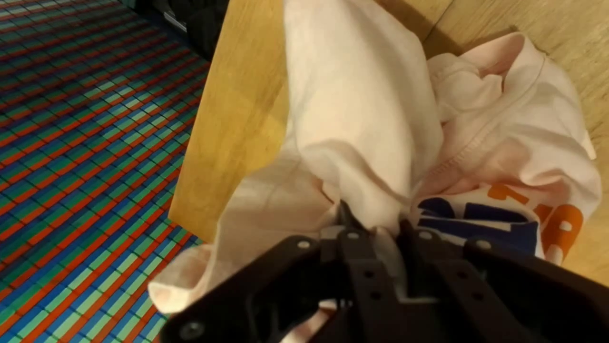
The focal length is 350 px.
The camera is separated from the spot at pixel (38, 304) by 598 mm.
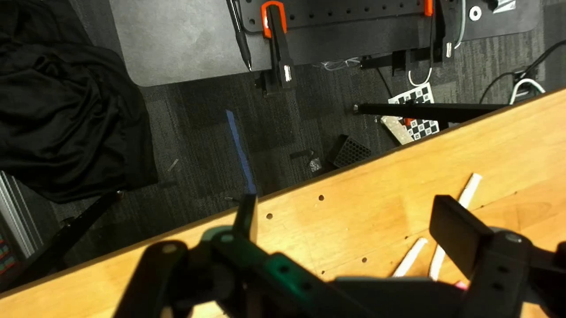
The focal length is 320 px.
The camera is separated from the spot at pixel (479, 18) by 479 mm.
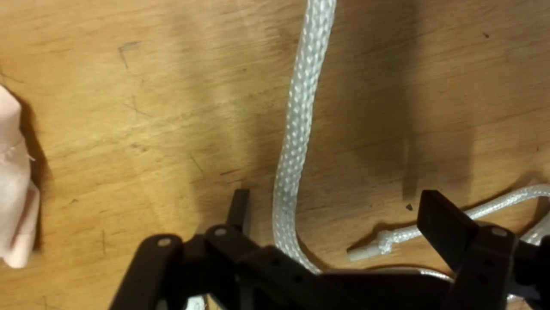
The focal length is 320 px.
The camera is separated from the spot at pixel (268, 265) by 90 mm.
